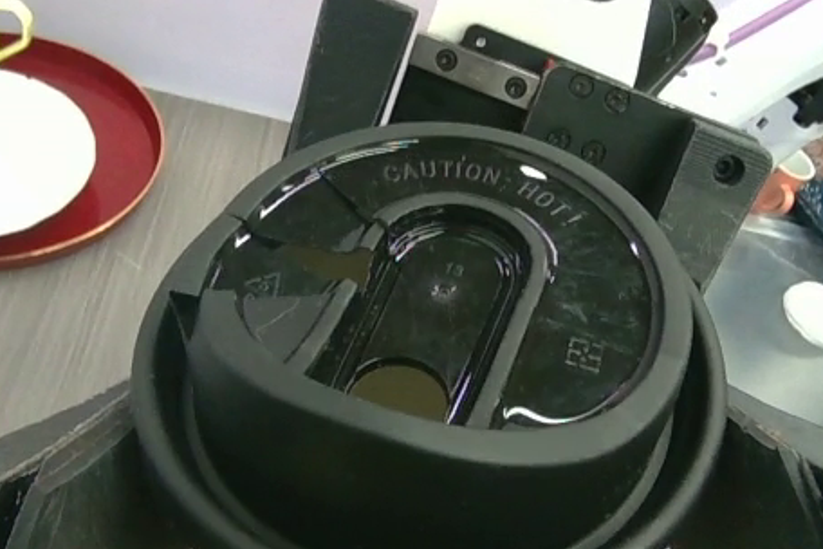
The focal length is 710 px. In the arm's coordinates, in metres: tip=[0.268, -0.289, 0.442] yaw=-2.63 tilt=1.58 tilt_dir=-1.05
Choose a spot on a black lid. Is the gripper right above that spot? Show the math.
Black lid: at (468, 262)
Going straight down, the gripper lands at: (427, 361)
Gap right in the image ≈ -0.006 m, ignoring height (the point only appears right of the landing spot because of the viewpoint)
Gap up in the image ≈ -0.014 m, ignoring height (the point only appears above the landing spot because of the viewpoint)
Image right, in the arm's axes = (cos(yaw), sin(yaw)) = (cos(-2.63), sin(-2.63)) = (-0.872, -0.490)
Image up, in the arm's axes = (-sin(yaw), cos(yaw)) = (0.490, -0.872)
Move = gap right × image right + gap up × image up = -0.006 × (-0.872, -0.490) + (-0.014) × (0.490, -0.872) = (-0.002, 0.015) m
Goal = tip + move = (0.268, -0.289) + (-0.002, 0.015) = (0.266, -0.274) m
Distance to move = √((-0.002)² + 0.015²) = 0.015 m
Lined up (within 0.02 m)? 0.015 < 0.02, so yes
